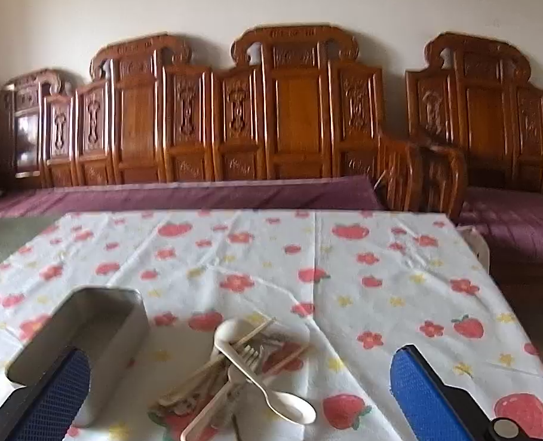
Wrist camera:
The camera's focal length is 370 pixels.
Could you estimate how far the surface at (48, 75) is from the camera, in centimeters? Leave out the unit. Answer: 154.1
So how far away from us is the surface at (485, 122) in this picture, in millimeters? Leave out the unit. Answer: 1320
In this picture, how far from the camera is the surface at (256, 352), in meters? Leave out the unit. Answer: 0.420
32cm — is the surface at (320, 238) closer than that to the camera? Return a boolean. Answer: False
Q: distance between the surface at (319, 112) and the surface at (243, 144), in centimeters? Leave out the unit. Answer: 33.7
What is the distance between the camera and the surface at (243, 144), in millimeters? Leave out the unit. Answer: 1487
